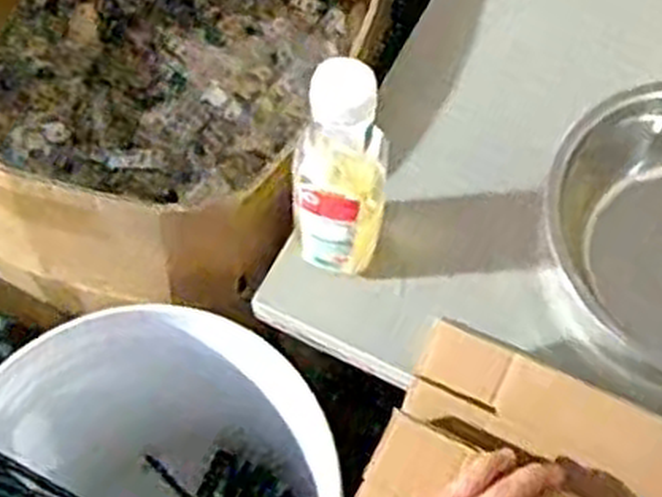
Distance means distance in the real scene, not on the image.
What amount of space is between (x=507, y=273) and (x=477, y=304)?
0.032 metres

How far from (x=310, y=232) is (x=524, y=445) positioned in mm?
209

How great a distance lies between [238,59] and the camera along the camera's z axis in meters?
1.051

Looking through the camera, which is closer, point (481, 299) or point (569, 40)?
point (481, 299)

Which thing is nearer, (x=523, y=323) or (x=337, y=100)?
(x=337, y=100)

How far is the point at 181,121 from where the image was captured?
1016 millimetres

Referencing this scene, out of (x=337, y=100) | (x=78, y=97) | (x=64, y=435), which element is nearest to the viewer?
(x=337, y=100)

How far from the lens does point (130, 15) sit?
1.037m

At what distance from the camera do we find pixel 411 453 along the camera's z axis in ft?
2.068

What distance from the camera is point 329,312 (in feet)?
2.390

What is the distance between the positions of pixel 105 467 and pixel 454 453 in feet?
1.221

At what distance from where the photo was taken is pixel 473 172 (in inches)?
31.76

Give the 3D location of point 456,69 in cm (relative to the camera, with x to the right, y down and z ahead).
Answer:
(11.3, -16.2, 83.2)

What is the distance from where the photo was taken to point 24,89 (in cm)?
96.2

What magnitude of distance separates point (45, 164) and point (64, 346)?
251 mm

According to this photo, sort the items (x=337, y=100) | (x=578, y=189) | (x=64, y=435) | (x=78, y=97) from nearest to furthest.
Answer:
(x=337, y=100) → (x=578, y=189) → (x=64, y=435) → (x=78, y=97)

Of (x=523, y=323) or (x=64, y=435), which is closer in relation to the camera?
(x=523, y=323)

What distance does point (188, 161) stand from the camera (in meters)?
0.996

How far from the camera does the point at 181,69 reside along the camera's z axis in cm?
103.9

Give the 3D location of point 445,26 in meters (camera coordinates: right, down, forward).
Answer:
(0.107, -0.207, 0.856)

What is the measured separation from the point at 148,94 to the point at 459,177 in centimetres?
39.3

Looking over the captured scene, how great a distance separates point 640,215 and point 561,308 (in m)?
0.103

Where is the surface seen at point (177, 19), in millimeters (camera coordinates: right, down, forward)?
(-175, -261, 1054)
